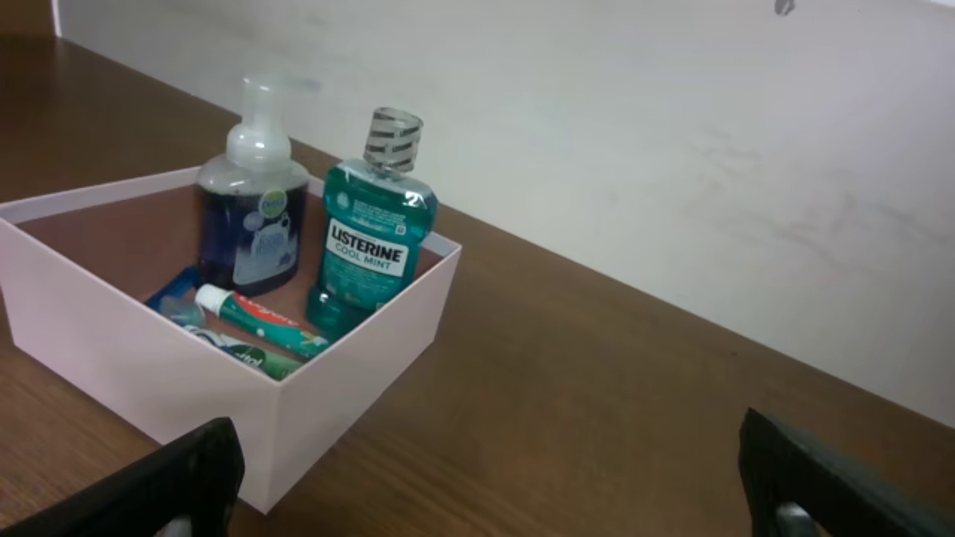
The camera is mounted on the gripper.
please estimate depth for the container seen at (366, 351)
1. 271 millimeters 2. 134 millimeters

1

if the hand moves 430 millimeters straight ahead, does it still fall short of the mouthwash bottle seen at (370, 237)
1. No 2. Yes

1

Tell me the sideways distance I'd have to cover to line up with the mouthwash bottle seen at (370, 237).
1. right: 70 millimeters 2. left: 70 millimeters

2

Can you confirm the jaws are lined up with the container seen at (366, 351) to within 40 millimeters?
1. Yes 2. No

2

